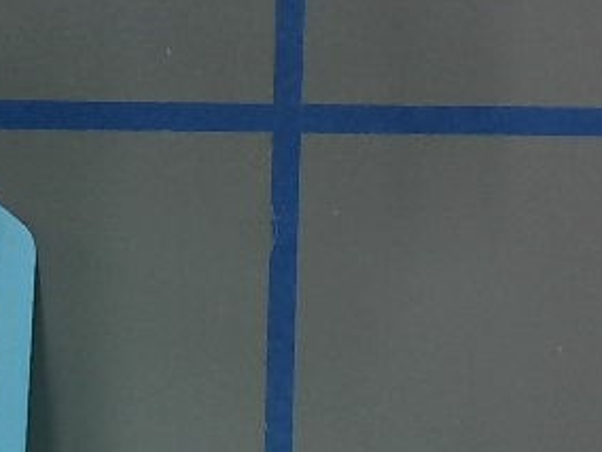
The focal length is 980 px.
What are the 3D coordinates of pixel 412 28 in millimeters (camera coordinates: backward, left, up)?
(-365, -39, 70)

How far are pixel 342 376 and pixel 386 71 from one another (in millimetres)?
112

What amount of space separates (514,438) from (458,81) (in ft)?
0.43

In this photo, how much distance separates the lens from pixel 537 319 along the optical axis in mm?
364

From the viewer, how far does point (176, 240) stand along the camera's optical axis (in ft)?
1.16

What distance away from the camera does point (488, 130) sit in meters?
0.37

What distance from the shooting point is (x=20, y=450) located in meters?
0.32

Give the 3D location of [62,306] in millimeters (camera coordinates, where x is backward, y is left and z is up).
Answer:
(-349, 87, -29)

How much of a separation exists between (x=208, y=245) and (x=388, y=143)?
7.5 centimetres

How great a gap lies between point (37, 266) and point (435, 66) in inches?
6.34

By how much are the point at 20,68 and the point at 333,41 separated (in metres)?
0.11

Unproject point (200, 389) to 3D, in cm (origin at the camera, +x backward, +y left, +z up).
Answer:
(-35.2, 3.7, -5.9)

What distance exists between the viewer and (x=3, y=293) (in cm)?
26.9

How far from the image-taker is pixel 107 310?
35.0 centimetres

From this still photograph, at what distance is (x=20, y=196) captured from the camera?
34.9 centimetres

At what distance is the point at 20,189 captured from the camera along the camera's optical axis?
349 mm

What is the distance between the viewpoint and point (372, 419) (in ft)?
1.17

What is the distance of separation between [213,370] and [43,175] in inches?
3.70
